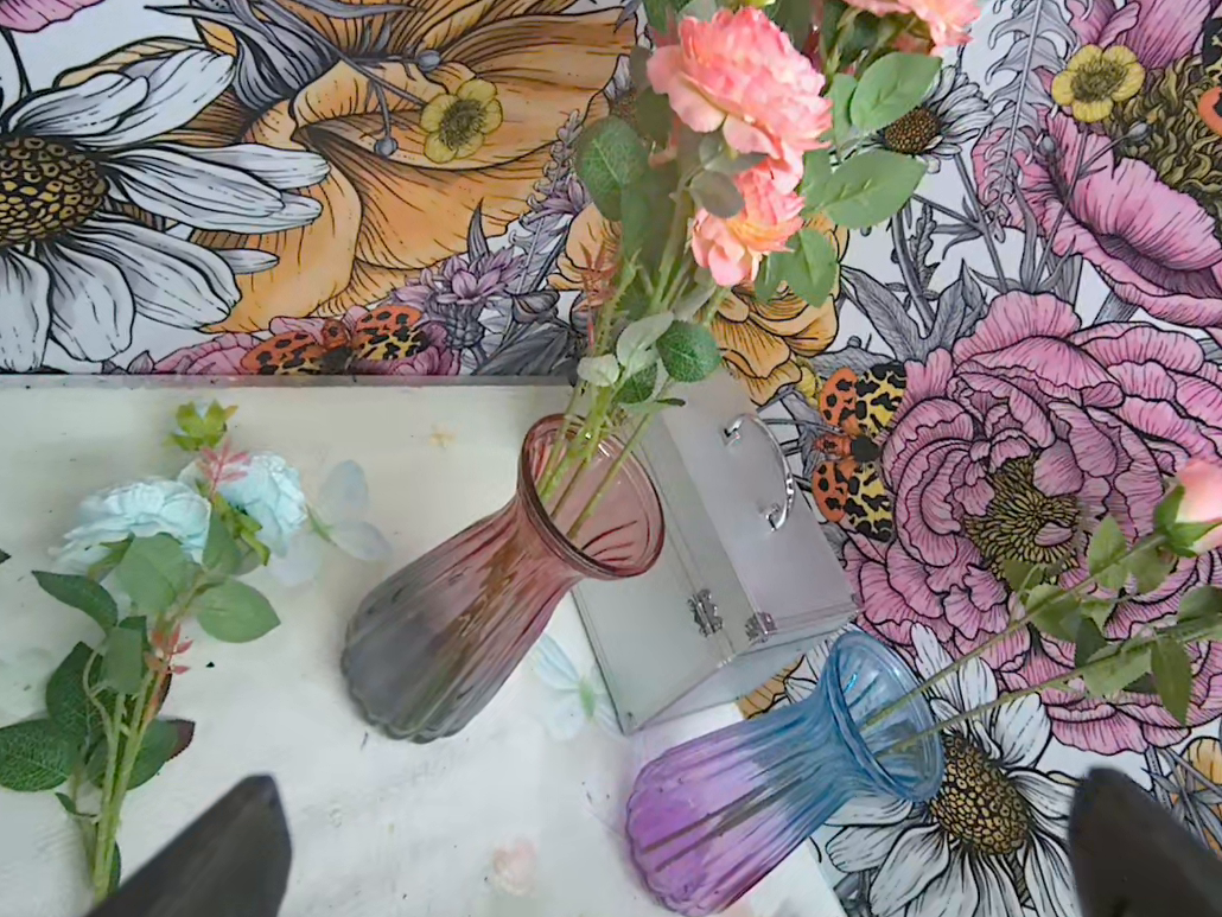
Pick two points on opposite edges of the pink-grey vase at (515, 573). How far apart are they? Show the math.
Real size ≈ 23.3 cm
Opposite edges: (369, 722), (629, 458)
Apparent size = √((629 − 369)² + (722 − 458)²) = 371 px
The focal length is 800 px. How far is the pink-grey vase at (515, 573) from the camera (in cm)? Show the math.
Depth = focal length × real size / apparent size = 800 × 23.3 / 371 = 50.2 cm
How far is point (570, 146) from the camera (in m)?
0.62
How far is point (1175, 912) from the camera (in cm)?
7.9
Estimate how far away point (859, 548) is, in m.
0.77
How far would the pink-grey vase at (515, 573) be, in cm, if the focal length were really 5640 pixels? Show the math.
Depth = focal length × real size / apparent size = 5640 × 23.3 / 371 = 354.2 cm
